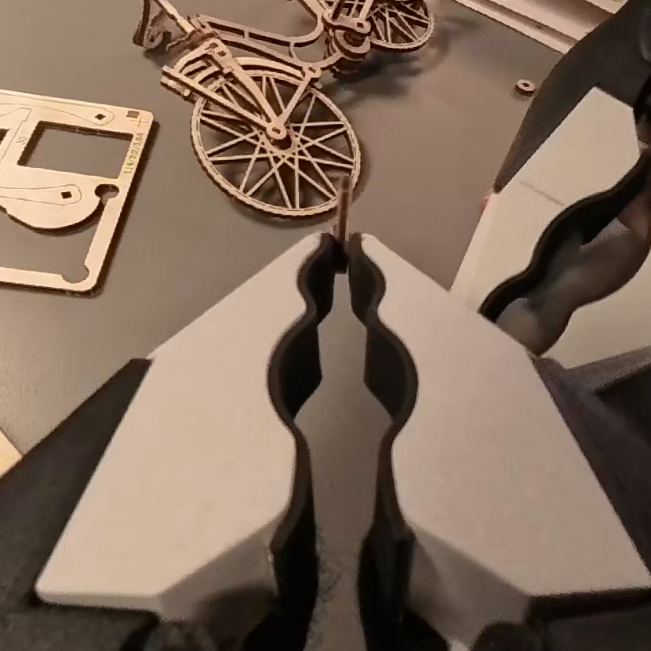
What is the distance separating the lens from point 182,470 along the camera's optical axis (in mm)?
79

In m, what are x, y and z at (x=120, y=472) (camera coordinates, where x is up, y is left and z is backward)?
(-0.018, 0.025, -0.079)

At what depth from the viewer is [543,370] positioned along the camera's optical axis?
93 mm

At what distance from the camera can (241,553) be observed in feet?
0.23

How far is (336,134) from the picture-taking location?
251 mm

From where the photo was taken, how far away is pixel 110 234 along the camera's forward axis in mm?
215

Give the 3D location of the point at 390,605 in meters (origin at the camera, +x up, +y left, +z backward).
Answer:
(-0.070, -0.017, -0.162)

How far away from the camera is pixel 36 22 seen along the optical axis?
280mm

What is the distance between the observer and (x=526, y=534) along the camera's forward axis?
7.0 centimetres

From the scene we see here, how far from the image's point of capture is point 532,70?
1.027ft
